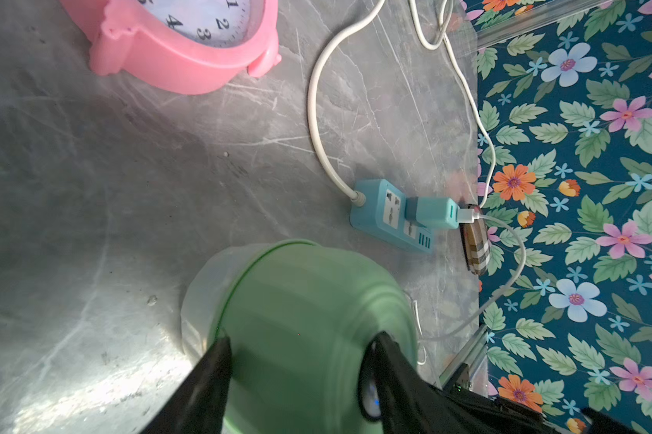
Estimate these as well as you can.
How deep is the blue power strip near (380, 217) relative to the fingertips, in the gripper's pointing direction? 6.4 inches.
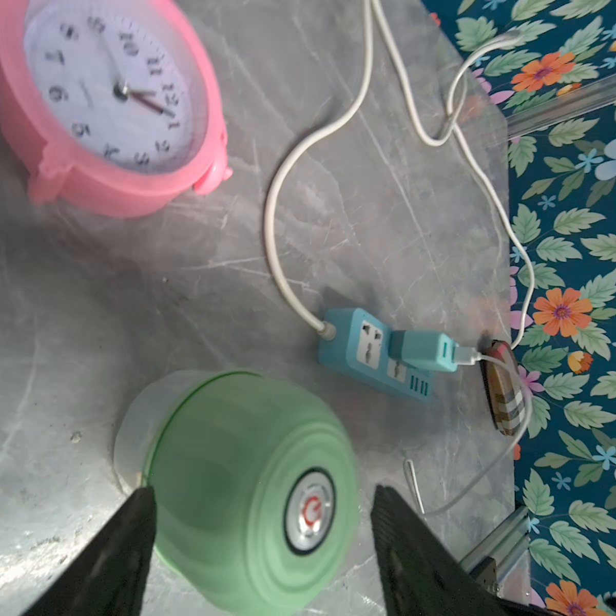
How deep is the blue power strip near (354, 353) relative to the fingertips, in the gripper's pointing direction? 7.0 inches.
